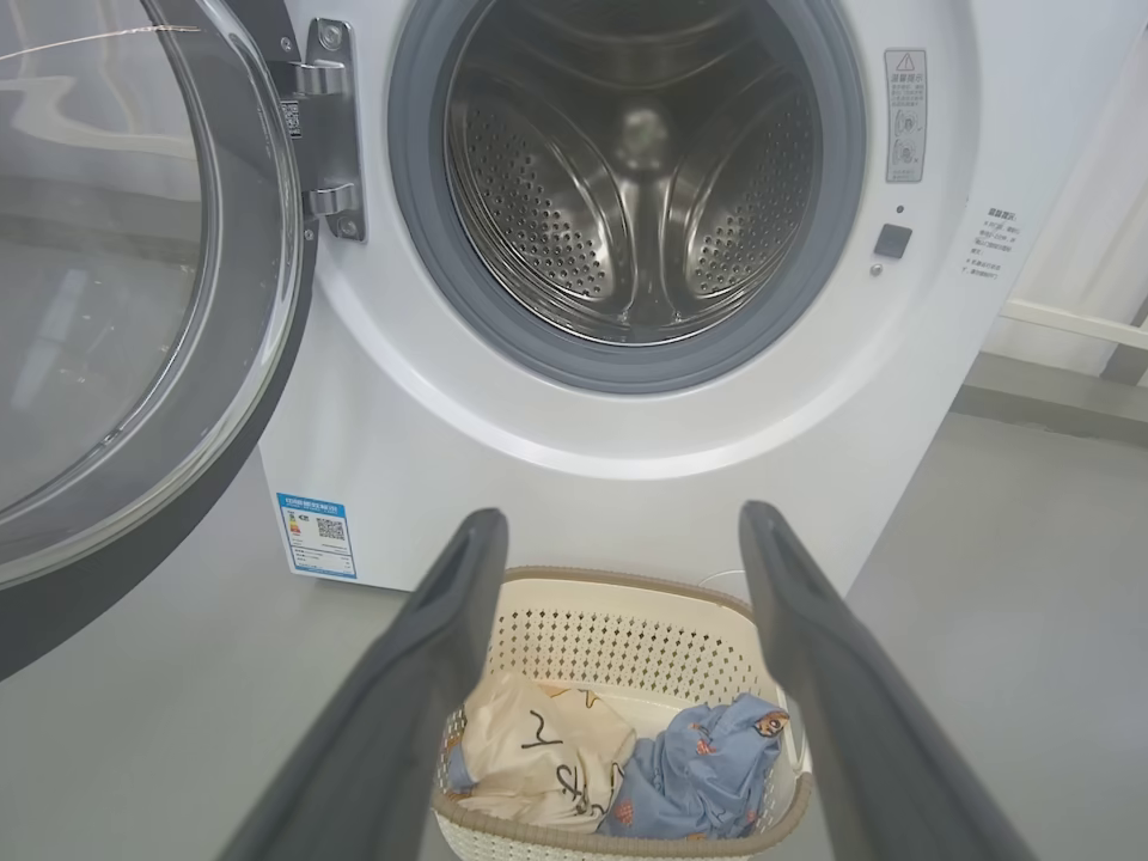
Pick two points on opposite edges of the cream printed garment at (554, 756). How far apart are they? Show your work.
Real size ≈ 12.5 cm
Opposite edges: (463, 733), (620, 774)
Size in pixels = √((620 - 463)² + (774 - 733)²) = 162 px
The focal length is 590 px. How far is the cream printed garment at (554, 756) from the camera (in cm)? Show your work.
Depth = focal length × real size / size in pixels = 590 × 12.5 / 162 = 45.5 cm
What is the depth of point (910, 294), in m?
0.433
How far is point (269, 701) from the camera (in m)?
0.500
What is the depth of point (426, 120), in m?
0.380
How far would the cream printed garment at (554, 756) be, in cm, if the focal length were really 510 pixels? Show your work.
Depth = focal length × real size / size in pixels = 510 × 12.5 / 162 = 39.4 cm
